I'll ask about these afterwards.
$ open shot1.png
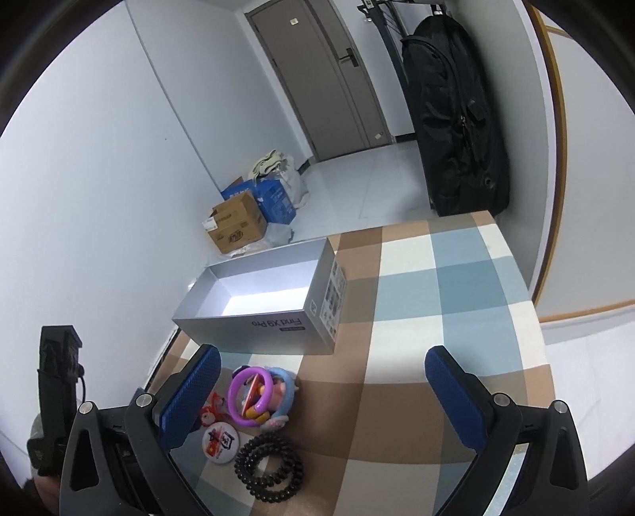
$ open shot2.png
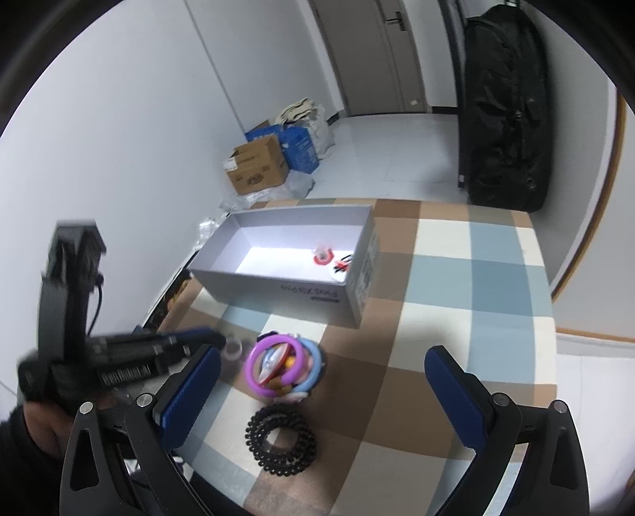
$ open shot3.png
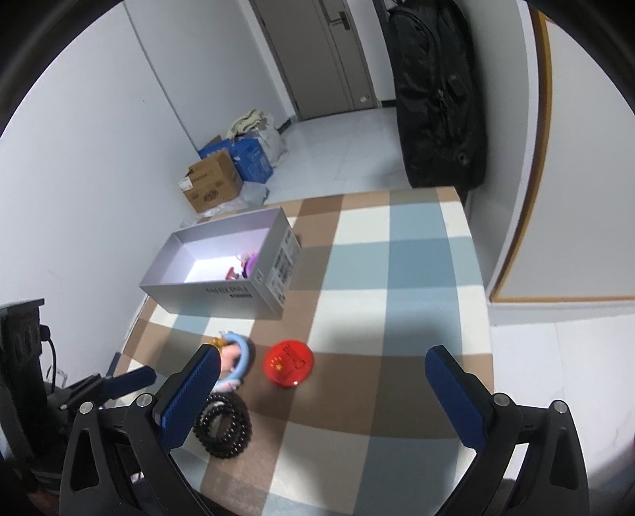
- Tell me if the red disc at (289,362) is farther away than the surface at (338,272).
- No.
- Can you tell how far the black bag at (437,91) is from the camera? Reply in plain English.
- Maybe 27.1cm.
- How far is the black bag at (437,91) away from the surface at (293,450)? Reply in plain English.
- I get 47.7cm.
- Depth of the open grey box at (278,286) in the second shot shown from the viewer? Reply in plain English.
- Approximately 19.5cm.
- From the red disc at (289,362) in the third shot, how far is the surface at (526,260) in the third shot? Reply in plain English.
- Approximately 44.2cm.
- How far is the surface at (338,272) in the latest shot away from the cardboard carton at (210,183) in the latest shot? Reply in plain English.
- Straight line: 106.0cm.
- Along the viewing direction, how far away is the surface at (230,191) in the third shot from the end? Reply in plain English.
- It's about 130.1cm away.
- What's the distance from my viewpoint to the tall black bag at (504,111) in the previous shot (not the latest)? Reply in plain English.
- Around 23.7cm.
